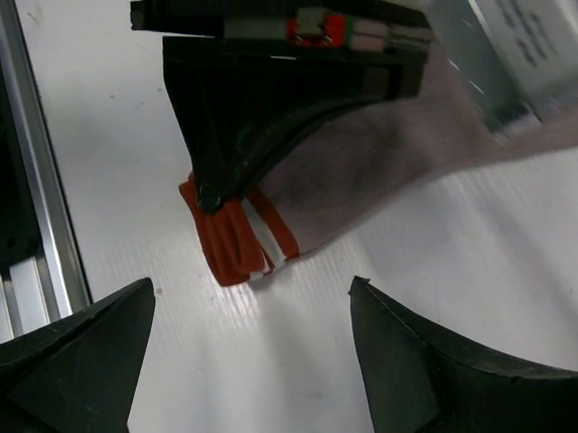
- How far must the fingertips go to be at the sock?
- roughly 129 mm
